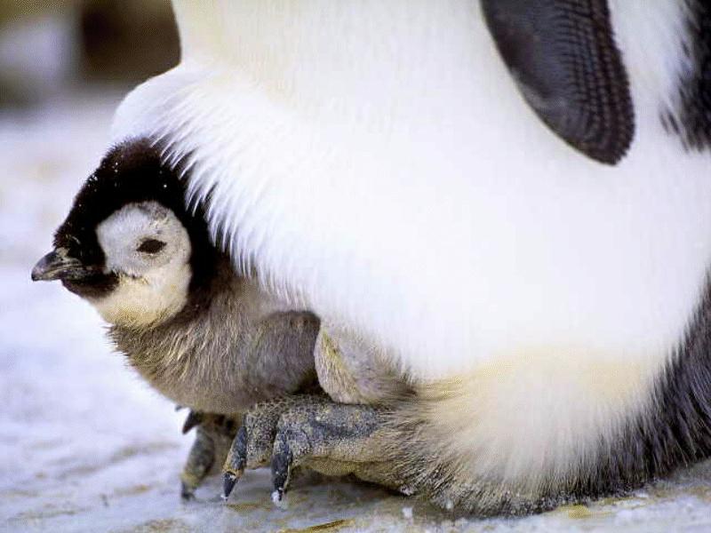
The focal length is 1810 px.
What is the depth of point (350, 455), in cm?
66.2
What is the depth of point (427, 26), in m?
0.625
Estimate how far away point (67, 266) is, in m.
0.666
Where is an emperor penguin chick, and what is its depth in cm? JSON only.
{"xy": [176, 299], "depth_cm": 67.4}
